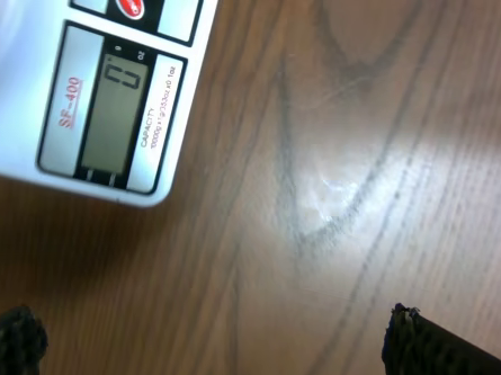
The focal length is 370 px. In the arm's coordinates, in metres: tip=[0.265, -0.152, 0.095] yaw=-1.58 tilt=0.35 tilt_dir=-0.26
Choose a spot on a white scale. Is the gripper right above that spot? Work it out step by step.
White scale: at (61, 117)
Spot straight below the gripper: (198, 242)
Offset right in the picture ≈ -0.064 m
Offset up in the picture ≈ 0.064 m
Picture right, in the arm's axes = (cos(yaw), sin(yaw)) = (cos(-1.58), sin(-1.58)) = (-0.009, -1.000)
Picture up, in the arm's axes = (-sin(yaw), cos(yaw)) = (1.000, -0.009)
Move = offset right × picture right + offset up × picture up = -0.064 × (-0.009, -1.000) + 0.064 × (1.000, -0.009) = (0.065, 0.063) m
Goal = tip + move = (0.265, -0.152) + (0.065, 0.063) = (0.330, -0.089) m
Length of the move = √(0.065² + 0.063²) = 0.091 m
Lined up (within 0.02 m)? 0.091 ≥ 0.02, so no
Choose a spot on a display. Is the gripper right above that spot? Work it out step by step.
Display: at (123, 73)
Spot straight below the gripper: (198, 242)
Offset right in the picture ≈ -0.036 m
Offset up in the picture ≈ 0.085 m
Picture right, in the arm's axes = (cos(yaw), sin(yaw)) = (cos(-1.58), sin(-1.58)) = (-0.009, -1.000)
Picture up, in the arm's axes = (-sin(yaw), cos(yaw)) = (1.000, -0.009)
Move = offset right × picture right + offset up × picture up = -0.036 × (-0.009, -1.000) + 0.085 × (1.000, -0.009) = (0.085, 0.035) m
Goal = tip + move = (0.265, -0.152) + (0.085, 0.035) = (0.350, -0.117) m
Length of the move = √(0.085² + 0.035²) = 0.092 m
Lined up (within 0.02 m)? 0.092 ≥ 0.02, so no
